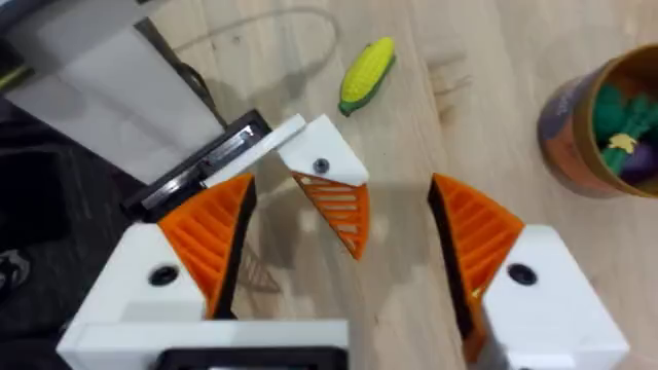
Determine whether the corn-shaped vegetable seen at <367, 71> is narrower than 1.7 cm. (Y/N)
N
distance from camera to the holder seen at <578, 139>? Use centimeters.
34.4
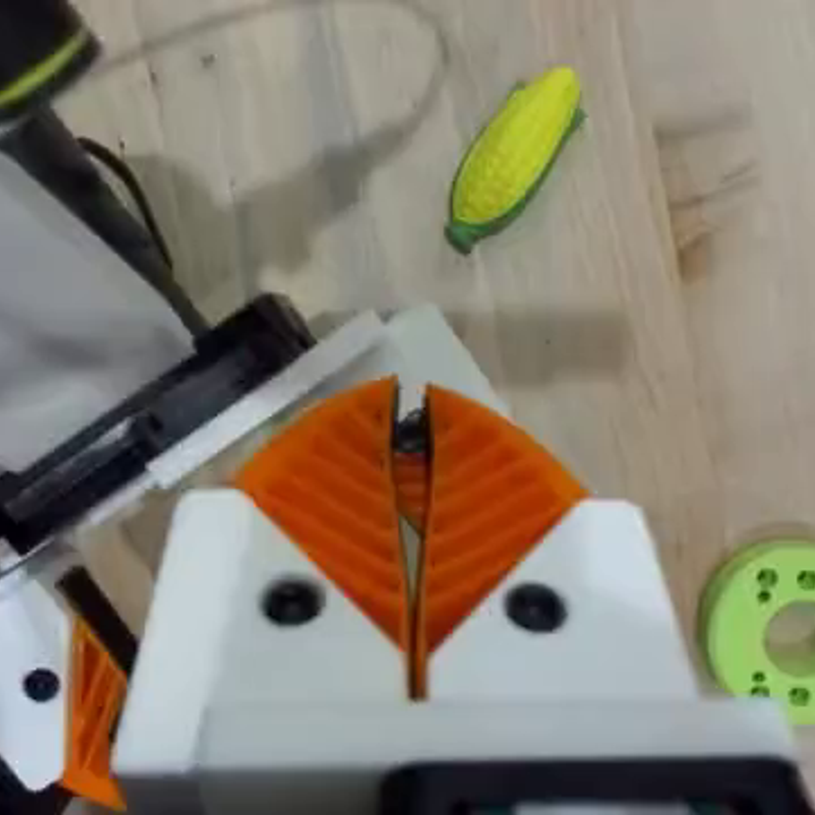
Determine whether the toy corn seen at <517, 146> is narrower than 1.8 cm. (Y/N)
N
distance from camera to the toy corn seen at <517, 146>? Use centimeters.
36.2
